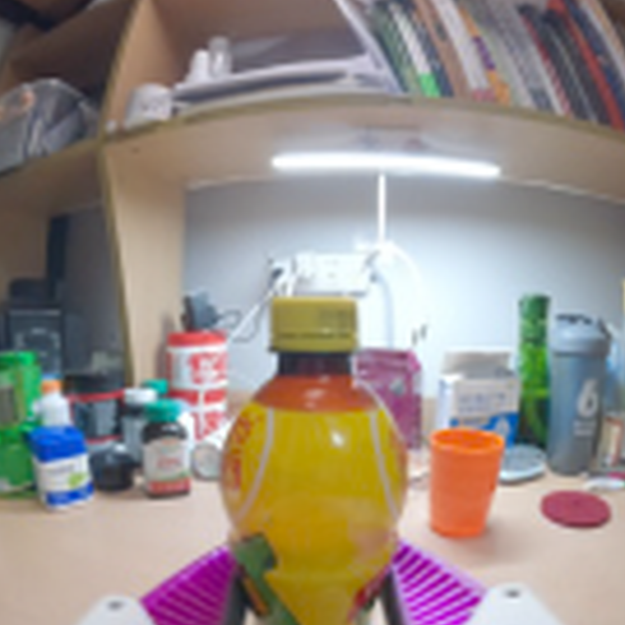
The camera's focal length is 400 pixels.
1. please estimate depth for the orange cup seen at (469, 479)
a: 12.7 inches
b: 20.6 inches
a
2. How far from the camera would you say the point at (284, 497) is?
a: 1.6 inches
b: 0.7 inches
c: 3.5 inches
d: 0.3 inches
c
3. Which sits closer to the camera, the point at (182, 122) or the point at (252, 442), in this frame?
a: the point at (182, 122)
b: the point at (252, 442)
b
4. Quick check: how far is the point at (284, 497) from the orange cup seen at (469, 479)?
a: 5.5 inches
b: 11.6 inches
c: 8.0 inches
b
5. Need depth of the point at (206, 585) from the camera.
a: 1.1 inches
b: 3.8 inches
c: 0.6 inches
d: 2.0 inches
b
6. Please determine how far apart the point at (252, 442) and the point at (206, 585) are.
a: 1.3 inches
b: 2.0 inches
b
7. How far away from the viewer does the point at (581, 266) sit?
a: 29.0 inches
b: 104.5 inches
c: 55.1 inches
a
